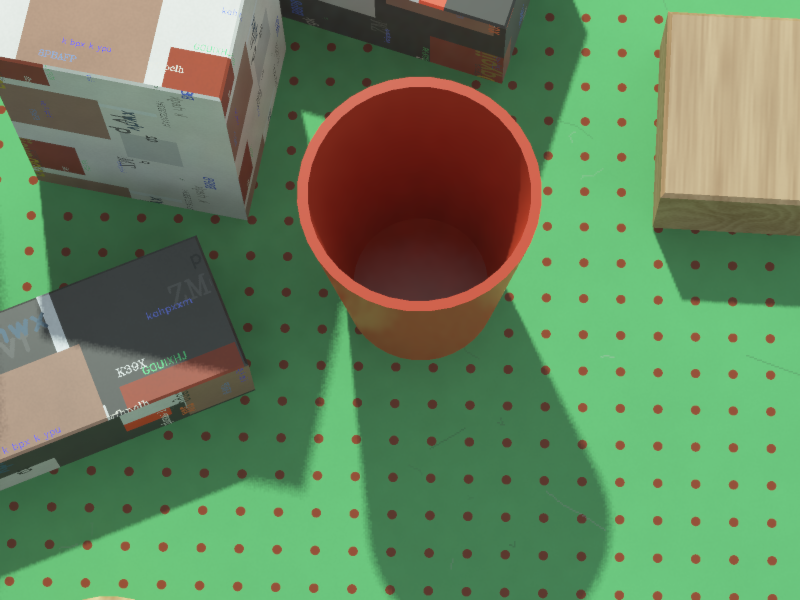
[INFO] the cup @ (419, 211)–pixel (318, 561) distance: 12 centimeters
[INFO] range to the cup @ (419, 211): 90 centimeters
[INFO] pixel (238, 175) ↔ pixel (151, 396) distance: 7 centimeters
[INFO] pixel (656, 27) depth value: 93 centimeters
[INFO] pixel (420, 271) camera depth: 91 centimeters
